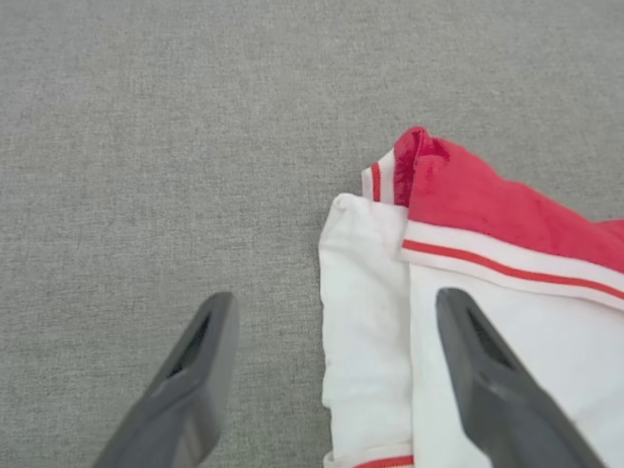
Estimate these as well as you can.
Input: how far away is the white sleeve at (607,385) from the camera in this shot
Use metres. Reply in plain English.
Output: The z-distance from the camera to the white sleeve at (607,385) is 0.176 m.
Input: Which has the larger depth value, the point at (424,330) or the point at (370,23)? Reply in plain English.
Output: Between the point at (370,23) and the point at (424,330), the one that lies farther from the camera is the point at (370,23).
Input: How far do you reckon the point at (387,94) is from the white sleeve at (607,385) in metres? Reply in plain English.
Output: The Euclidean distance from the point at (387,94) to the white sleeve at (607,385) measures 0.175 m.
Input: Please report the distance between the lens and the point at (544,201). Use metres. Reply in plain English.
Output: The distance between the lens and the point at (544,201) is 0.196 m.
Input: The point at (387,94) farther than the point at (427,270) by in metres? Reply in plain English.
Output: From the camera, the point at (387,94) is more distant than the point at (427,270) by 0.079 m.
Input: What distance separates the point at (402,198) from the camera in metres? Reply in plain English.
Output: The estimated depth of the point at (402,198) from the camera is 0.206 m.
